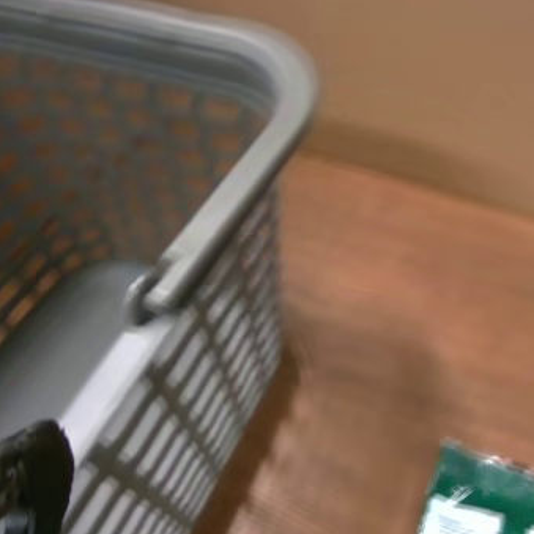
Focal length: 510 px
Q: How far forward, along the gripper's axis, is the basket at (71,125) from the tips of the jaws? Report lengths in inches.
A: 12.0 in
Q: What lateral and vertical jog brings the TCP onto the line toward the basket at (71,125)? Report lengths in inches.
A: left: 7.7 in, up: 0.1 in
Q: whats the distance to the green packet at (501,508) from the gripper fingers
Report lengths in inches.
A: 13.4 in
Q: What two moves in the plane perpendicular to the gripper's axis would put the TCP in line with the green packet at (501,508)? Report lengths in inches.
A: right: 4.8 in, down: 10.0 in
